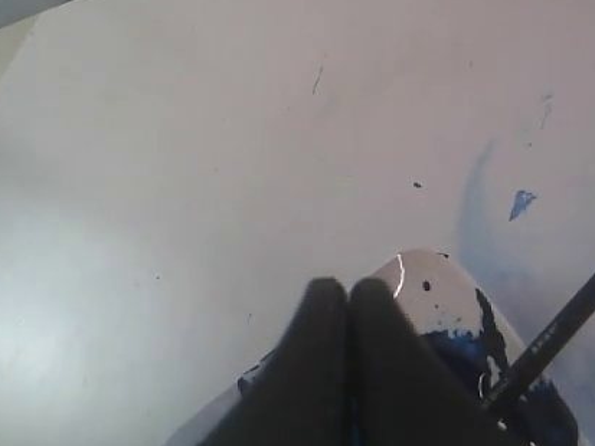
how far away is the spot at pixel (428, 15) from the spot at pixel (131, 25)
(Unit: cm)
49.5 centimetres.
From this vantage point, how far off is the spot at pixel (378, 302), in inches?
4.3 inches.
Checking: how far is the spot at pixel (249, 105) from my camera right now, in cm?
63.1 centimetres.
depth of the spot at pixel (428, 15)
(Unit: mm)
538 millimetres.
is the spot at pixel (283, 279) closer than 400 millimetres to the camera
No.
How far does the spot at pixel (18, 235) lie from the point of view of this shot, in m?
0.781 metres.
